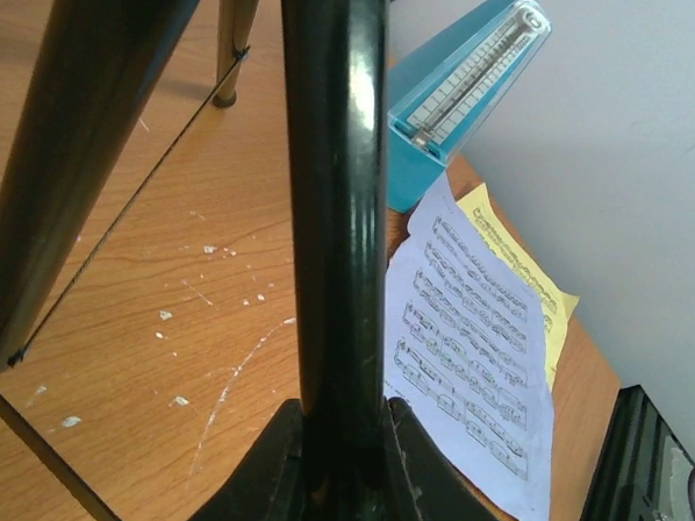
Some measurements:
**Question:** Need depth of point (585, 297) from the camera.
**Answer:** It's roughly 65.0cm from the lens.

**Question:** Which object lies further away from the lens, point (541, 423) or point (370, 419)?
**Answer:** I think point (541, 423).

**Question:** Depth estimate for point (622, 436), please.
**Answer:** Depth: 52.2cm.

